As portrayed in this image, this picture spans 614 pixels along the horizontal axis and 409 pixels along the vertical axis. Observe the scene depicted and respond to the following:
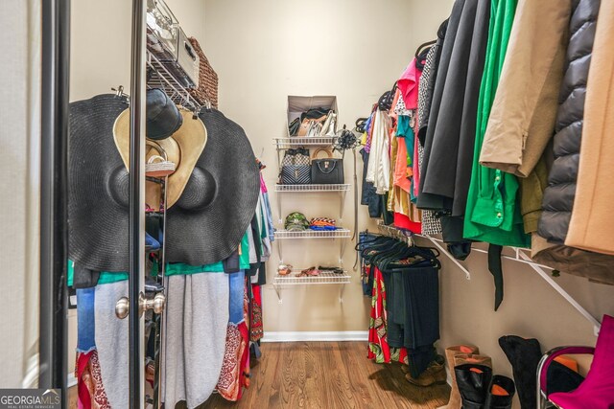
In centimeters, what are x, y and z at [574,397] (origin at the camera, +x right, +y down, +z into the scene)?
(71, 51, 73)

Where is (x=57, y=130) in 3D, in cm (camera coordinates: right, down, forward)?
(-40, -12, 44)

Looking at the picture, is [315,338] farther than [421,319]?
Yes

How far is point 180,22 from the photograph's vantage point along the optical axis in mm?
1973

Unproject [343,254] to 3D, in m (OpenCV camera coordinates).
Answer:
(0.33, 0.44, 2.46)

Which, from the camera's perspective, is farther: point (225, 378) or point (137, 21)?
point (225, 378)

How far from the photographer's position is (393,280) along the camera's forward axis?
5.51 feet

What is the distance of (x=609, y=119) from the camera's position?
46 centimetres

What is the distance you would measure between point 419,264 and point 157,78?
1.89 m

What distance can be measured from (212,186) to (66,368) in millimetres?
837

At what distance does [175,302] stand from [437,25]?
2.42 meters

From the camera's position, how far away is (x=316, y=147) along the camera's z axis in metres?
2.40

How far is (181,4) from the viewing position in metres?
2.01

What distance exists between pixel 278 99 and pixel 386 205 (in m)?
1.39

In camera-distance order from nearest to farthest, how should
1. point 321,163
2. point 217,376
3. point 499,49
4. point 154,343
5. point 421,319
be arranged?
1. point 499,49
2. point 154,343
3. point 217,376
4. point 421,319
5. point 321,163

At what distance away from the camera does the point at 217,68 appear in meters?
2.49

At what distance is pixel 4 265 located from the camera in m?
0.39

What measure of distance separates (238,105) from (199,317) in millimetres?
1860

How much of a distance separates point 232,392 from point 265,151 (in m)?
1.78

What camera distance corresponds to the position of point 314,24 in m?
2.50

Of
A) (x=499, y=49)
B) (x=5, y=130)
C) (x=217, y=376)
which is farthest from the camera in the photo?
(x=217, y=376)

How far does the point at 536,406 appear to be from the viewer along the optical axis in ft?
3.27

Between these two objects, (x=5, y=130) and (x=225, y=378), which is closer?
(x=5, y=130)
